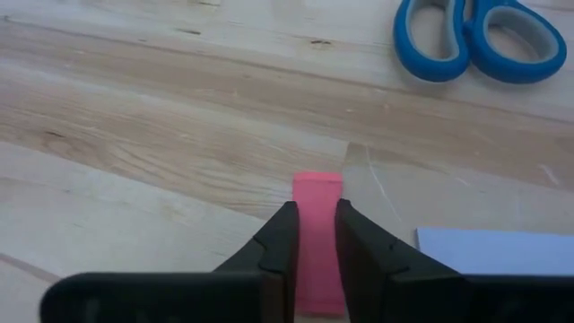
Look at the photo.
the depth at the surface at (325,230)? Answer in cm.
~9.2 cm
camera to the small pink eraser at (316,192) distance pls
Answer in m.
~0.098 m
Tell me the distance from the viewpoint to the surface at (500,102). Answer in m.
~0.111 m
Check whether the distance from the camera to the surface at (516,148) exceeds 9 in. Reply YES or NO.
NO
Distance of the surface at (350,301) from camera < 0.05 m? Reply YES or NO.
NO
